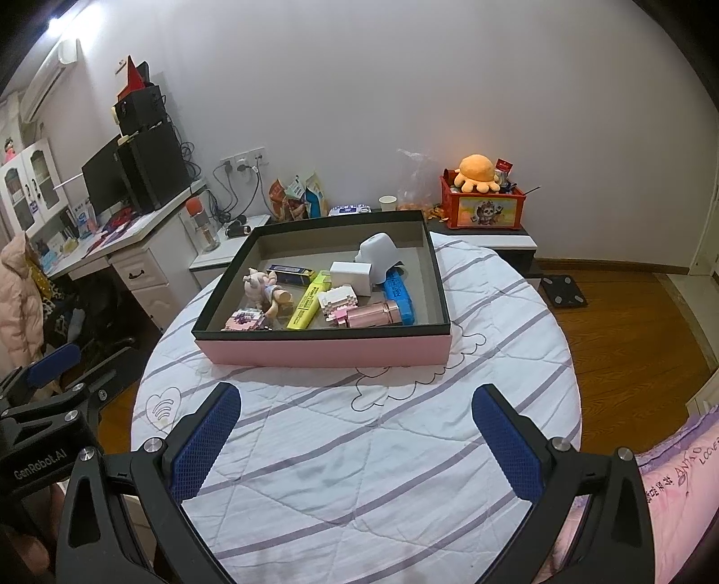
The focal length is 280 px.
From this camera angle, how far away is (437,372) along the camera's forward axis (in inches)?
10.56

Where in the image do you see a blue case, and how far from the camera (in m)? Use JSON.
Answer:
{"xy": [401, 292], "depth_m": 0.333}

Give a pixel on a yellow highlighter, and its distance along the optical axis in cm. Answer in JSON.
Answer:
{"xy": [310, 300], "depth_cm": 34.8}

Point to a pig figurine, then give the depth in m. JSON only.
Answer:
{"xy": [262, 286], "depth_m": 0.346}

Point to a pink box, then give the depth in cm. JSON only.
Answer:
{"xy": [323, 351], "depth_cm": 27.4}

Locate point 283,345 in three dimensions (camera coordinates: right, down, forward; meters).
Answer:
(-0.072, 0.038, 0.273)

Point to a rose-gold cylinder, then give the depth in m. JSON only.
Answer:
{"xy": [373, 314], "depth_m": 0.273}

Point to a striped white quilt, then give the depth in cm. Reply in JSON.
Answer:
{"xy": [359, 448], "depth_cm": 22.4}

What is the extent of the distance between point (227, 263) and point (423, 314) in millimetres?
981

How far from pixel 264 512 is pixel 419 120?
1258mm

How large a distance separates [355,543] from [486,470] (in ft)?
0.407

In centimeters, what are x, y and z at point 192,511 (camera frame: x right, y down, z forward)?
(-15.8, 19.8, 17.9)

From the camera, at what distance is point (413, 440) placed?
222 mm

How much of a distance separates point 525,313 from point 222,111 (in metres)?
1.372

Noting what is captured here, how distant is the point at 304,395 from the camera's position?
0.894ft

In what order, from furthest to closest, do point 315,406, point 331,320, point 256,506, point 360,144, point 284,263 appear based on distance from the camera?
point 360,144 → point 284,263 → point 331,320 → point 315,406 → point 256,506

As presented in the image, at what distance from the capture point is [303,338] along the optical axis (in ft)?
0.863

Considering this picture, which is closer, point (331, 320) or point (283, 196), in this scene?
point (331, 320)

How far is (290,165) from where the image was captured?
1123 millimetres

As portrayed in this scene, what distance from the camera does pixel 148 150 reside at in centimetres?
78.3

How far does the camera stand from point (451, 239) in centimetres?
43.2

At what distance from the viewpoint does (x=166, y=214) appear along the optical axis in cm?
92.6

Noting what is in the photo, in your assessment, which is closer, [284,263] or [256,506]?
[256,506]
